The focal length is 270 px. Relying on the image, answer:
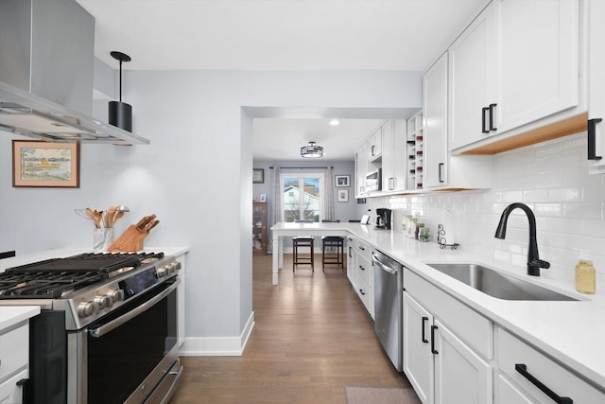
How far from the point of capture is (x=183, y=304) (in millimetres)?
2248

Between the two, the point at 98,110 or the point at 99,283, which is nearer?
the point at 99,283

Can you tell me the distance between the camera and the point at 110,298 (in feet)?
4.12

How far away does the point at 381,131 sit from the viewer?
3.92 m

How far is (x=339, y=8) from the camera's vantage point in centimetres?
165

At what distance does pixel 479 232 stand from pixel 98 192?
3.14 meters

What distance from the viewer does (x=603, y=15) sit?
0.94 m

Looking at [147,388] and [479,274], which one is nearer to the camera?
[147,388]

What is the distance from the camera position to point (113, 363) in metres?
1.29

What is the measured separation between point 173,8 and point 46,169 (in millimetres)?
1800

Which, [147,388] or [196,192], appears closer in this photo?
[147,388]

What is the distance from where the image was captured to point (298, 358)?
2299 mm

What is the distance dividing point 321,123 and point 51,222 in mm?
3282

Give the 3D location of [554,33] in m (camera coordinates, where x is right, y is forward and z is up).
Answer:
(1.03, 1.12, 0.69)

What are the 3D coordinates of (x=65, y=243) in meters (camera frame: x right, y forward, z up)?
(-2.04, 2.35, -0.36)

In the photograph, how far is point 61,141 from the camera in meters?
1.80

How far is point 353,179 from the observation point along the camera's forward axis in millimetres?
7434

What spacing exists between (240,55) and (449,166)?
70.9 inches

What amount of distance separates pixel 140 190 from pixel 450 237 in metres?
2.71

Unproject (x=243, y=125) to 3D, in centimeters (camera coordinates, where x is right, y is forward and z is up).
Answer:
(-54, 249, 70)

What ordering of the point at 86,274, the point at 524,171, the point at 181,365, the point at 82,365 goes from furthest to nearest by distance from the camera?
the point at 181,365 → the point at 524,171 → the point at 86,274 → the point at 82,365

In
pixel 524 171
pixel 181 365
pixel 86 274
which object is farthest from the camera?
pixel 181 365

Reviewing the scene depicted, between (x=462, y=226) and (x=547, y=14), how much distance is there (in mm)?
1530
